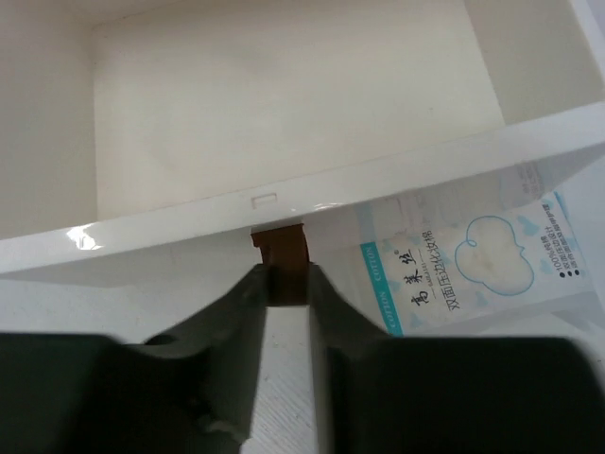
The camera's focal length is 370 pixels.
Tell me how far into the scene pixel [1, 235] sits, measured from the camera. 15.5 centimeters
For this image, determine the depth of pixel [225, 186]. 20.2 centimeters
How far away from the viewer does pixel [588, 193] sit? 24.8 centimeters
